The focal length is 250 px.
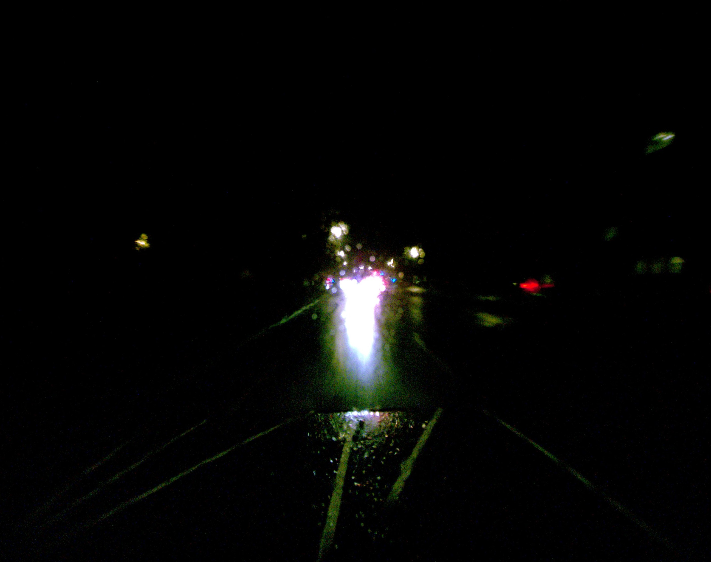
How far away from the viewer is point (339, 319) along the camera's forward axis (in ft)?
37.6

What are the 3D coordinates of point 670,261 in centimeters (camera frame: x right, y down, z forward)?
(2836, -204, 2260)

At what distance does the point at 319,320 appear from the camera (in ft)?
36.7

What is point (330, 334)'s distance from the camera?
8.08 meters

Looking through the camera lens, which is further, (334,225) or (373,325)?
(334,225)

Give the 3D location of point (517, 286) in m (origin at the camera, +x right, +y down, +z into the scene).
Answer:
(11.71, 0.18, 18.20)

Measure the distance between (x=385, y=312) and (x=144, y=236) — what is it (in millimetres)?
16290

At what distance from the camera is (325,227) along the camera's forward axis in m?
19.4

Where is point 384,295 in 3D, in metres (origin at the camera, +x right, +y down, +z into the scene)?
(3.00, 1.25, 26.75)

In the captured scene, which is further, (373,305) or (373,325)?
(373,305)

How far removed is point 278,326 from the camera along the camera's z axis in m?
9.46

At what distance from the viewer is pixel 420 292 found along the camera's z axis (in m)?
25.2

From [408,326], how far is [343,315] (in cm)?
437

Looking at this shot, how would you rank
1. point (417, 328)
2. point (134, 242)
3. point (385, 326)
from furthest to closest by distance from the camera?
point (134, 242), point (385, 326), point (417, 328)

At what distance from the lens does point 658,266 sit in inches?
912

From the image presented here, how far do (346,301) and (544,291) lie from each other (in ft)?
44.1

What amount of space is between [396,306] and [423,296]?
21.1 feet

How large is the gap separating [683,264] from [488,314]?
24789 mm

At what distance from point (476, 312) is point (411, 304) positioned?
218 inches

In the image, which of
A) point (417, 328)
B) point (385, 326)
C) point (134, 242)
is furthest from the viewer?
point (134, 242)

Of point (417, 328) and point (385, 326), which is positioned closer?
point (417, 328)

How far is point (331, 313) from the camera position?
533 inches

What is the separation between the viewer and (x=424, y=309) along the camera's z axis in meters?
13.5
